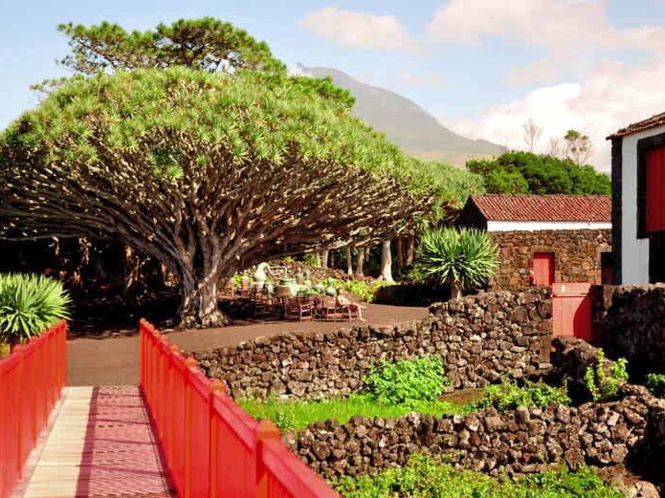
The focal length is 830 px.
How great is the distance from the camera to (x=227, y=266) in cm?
2801

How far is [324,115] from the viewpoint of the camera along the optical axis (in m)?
25.2

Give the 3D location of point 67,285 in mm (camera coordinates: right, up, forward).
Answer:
(-10617, -1456, 33294)

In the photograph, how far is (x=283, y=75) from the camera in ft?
95.1

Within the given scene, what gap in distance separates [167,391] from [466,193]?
4920 centimetres

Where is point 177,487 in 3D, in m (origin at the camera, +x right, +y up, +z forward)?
(-1.49, -2.29, 7.99)

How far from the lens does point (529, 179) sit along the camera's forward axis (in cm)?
7528

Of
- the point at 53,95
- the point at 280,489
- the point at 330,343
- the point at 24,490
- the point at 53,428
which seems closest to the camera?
the point at 280,489

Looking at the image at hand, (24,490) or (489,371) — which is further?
(489,371)

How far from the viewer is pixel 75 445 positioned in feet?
33.6

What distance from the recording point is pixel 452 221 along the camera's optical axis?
4717 centimetres

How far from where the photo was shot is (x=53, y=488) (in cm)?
803

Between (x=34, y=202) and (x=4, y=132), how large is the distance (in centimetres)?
246

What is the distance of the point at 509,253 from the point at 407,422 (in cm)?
2345

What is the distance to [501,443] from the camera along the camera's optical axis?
14.3 metres

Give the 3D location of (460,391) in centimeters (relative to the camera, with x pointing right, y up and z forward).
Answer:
(330, -367, 2143)

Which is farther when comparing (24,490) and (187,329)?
(187,329)

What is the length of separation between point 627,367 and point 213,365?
10013mm

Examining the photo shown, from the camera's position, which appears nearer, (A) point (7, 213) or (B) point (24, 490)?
(B) point (24, 490)

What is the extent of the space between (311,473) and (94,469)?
6714mm

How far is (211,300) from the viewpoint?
26884 mm

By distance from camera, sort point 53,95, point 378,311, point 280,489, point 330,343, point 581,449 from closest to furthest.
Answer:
point 280,489 < point 581,449 < point 330,343 < point 53,95 < point 378,311

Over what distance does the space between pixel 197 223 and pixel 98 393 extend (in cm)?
1197
